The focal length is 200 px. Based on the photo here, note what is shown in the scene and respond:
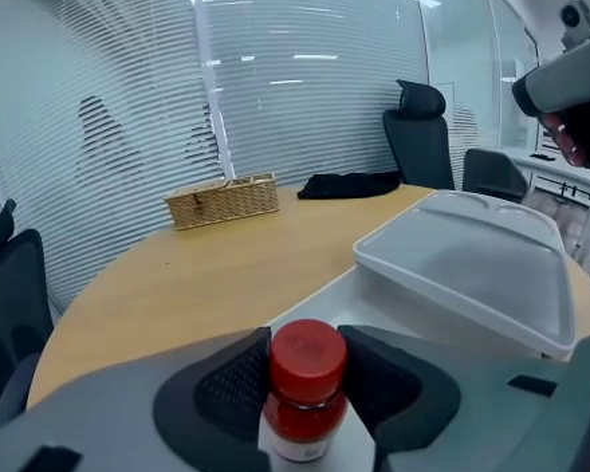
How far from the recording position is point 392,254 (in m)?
0.186

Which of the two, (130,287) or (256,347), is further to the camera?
(130,287)

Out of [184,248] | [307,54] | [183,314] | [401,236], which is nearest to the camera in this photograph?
[401,236]

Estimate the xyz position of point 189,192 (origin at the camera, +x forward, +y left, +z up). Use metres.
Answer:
(0.484, 0.273, 0.112)

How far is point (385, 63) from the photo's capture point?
69.3 centimetres

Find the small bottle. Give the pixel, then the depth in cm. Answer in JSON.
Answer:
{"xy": [305, 386], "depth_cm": 7.0}

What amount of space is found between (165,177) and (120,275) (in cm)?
41.2

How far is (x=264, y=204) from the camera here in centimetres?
52.5

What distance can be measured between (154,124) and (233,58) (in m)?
0.352

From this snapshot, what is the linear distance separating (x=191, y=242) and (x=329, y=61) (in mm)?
819

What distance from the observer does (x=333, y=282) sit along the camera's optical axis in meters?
0.177

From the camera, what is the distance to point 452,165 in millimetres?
1054

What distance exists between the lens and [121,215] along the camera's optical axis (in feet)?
2.014

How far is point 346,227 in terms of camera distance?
0.410 m

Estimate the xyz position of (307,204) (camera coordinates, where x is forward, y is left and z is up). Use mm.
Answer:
(554, -35, 88)

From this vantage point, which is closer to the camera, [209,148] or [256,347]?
[256,347]

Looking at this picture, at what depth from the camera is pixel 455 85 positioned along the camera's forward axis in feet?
2.706

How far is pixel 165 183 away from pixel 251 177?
0.331 metres
